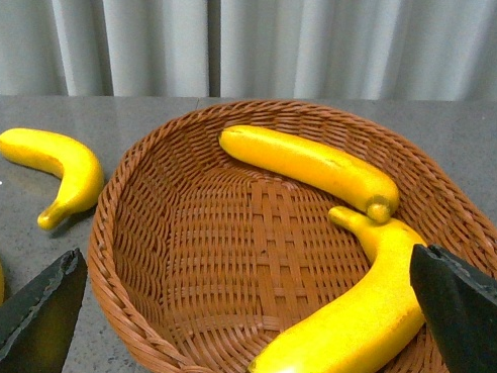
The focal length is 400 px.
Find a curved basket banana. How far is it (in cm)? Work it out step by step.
Pixel: (320, 166)
Opposite edges: (304, 181), (321, 143)
Size in the image = sqrt((321 - 304)^2 + (181 - 143)^2) = 42 px
Actual size: about 3.9 cm
Depth = focal length * actual size / size in the image = 400 * 3.9 / 42 = 37.1 cm
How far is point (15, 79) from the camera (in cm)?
64.1
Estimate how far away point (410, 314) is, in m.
0.21
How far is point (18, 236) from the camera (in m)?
0.35
